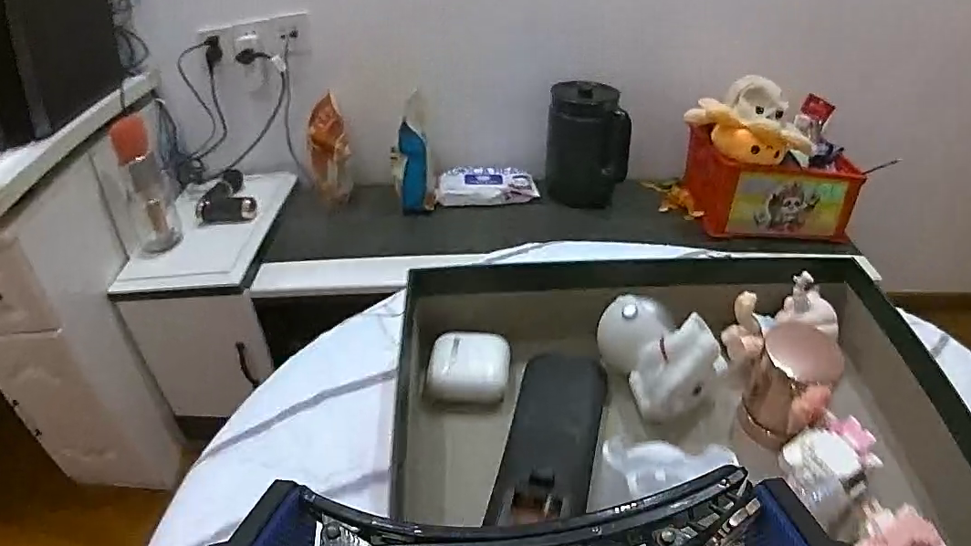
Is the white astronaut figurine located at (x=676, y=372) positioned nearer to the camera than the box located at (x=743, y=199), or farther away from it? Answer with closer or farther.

Closer

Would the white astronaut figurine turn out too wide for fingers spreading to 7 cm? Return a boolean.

False

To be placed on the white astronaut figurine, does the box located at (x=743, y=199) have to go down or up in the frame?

Down

